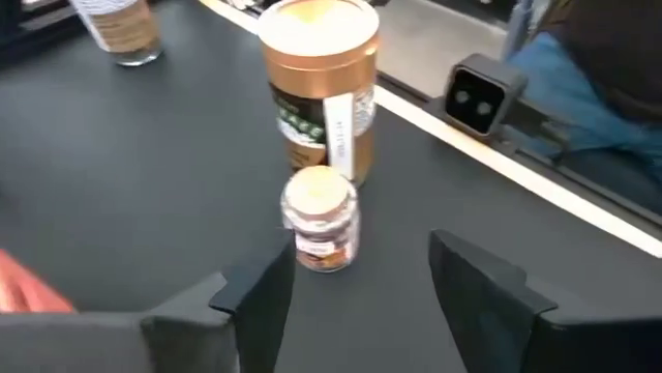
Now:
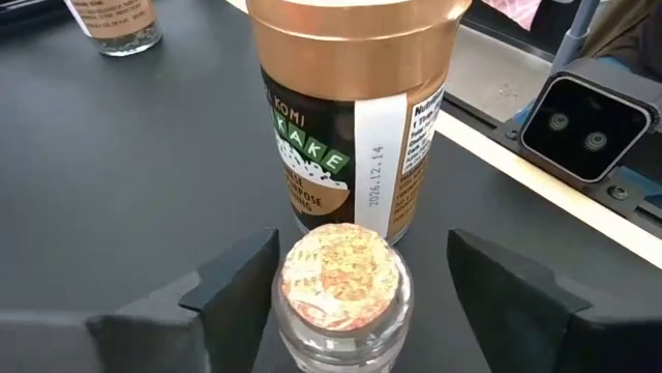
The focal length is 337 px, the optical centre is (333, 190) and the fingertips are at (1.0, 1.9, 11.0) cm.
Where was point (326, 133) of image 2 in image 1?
[309, 116]
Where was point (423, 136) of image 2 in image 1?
[364, 113]
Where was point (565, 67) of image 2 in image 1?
[461, 61]
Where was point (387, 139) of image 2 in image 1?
[343, 117]
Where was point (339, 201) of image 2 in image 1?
[320, 156]
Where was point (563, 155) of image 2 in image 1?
[469, 119]
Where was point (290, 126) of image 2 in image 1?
[289, 114]
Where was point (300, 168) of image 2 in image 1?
[295, 138]
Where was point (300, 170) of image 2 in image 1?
[295, 139]
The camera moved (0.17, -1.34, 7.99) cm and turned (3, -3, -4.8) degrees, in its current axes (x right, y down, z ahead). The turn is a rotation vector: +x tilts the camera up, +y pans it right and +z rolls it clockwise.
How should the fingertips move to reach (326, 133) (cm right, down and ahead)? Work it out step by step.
Same point in image 1: (309, 116)
Lens distortion: small
Corrected for the turn = (309, 116) rotated by (-3, 3, 4.8) degrees = (332, 133)
Disparity in x = 332 - 326 = 6 px, too small to triangulate
Estimated depth: about 9.4 cm
Right of the camera = (x - centre x) * depth / focal length = (326 - 333) * 9.4 / 337 = -0.2 cm
Down from the camera = (y - centre y) * depth / focal length = (133 - 190) * 9.4 / 337 = -1.6 cm
From the fingertips = (right, down, depth) - fingertips = (-0.2, -1.6, 9.4) - (1.0, 1.9, 11.0) = (-1.2, -3.5, -1.6) cm
Would closing now pinch that exact spot? no
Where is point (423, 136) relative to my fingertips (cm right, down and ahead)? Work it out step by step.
Same point in image 1: (364, 113)
Lens distortion: small
Corrected for the turn = (364, 113) rotated by (-3, 3, 4.8) degrees = (387, 134)
Disparity in x = 387 - 423 = -36 px
Pixels from centre = 387 - 333 = 54 px
Depth = (focal length * move right - pixels from centre * move ahead) / disparity = (337 * 0.17 - 54 * 7.99) / (-36) = (57.29 - 431.46) / (-36) = -374.17 / (-36) = 10.4 cm
Right of the camera = (x - centre x) * depth / focal length = (423 - 333) * 10.4 / 337 = 2.8 cm
Down from the camera = (y - centre y) * depth / focal length = (136 - 190) * 10.4 / 337 = -1.7 cm
From the fingertips = (right, down, depth) - fingertips = (2.8, -1.7, 10.4) - (1.0, 1.9, 11.0) = (1.8, -3.6, -0.6) cm
Would closing now pinch that exact spot? no
